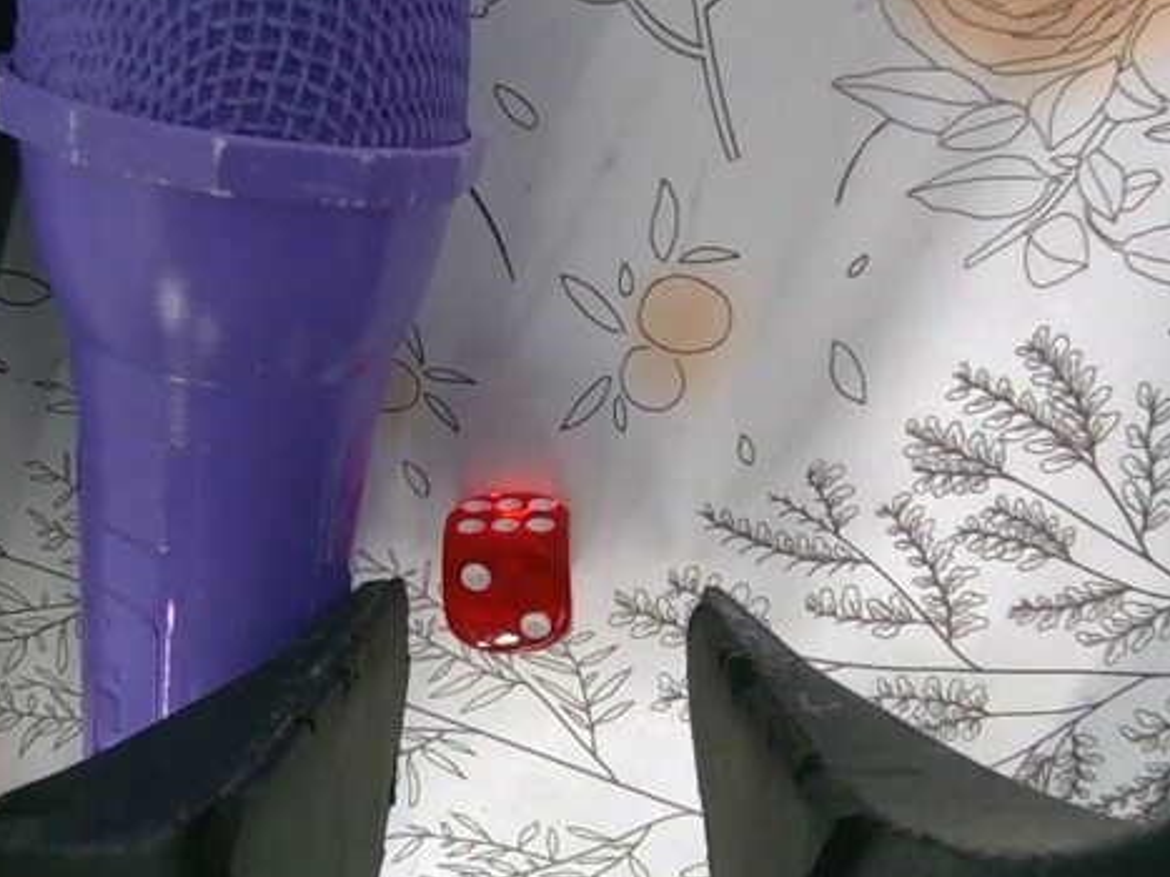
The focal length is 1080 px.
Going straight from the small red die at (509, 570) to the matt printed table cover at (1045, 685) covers 8.8 cm.
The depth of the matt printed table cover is 16.8 cm.
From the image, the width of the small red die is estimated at 1.8 cm.
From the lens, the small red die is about 14.6 cm away.
